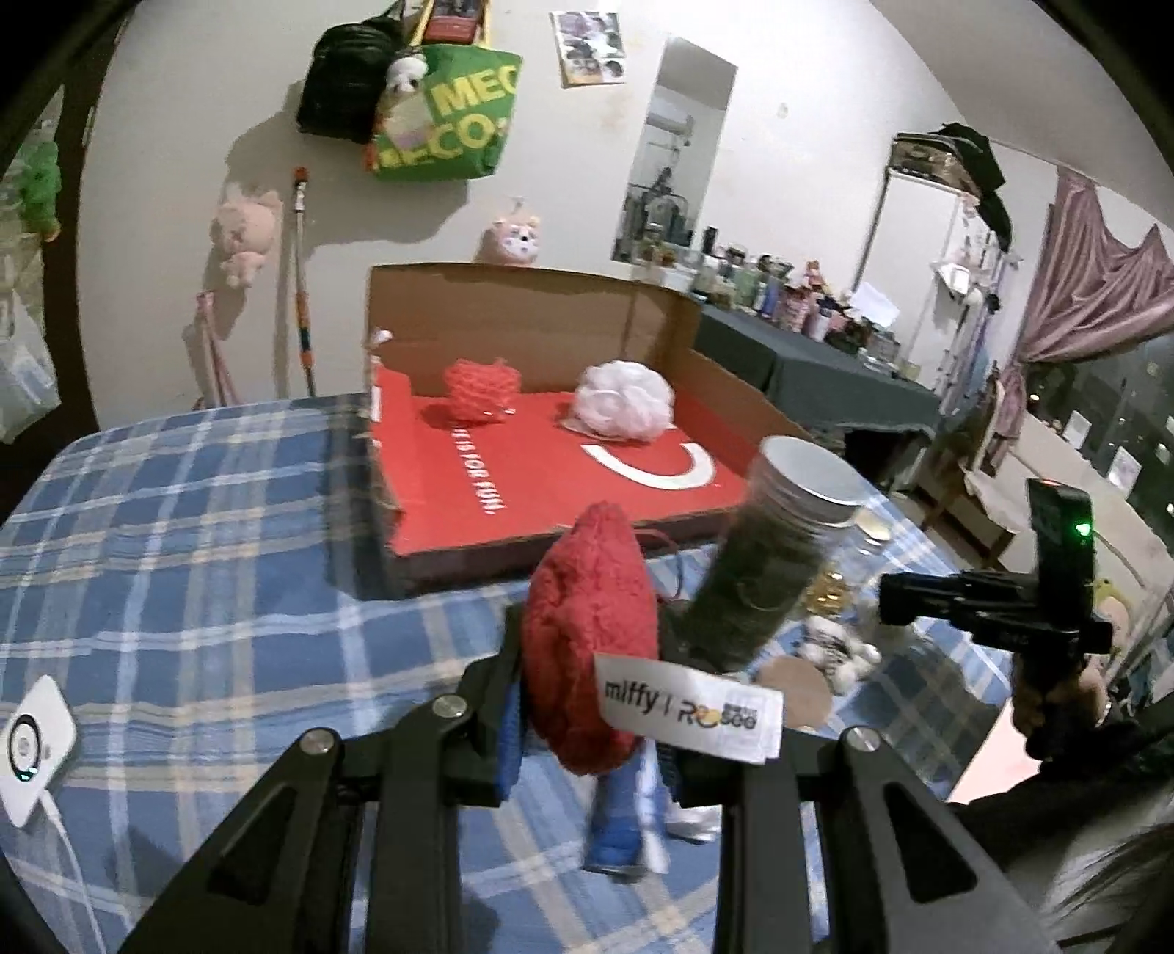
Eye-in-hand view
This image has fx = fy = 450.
**Suppose you list the objects from nearest to farthest relative to the camera. Is the red plush toy listed earlier than the white puff?
(A) no
(B) yes**
(B) yes

**If a sonar at the camera pinged, whose echo would come back last, the red plush toy or the white puff?
(A) the red plush toy
(B) the white puff**
(B) the white puff

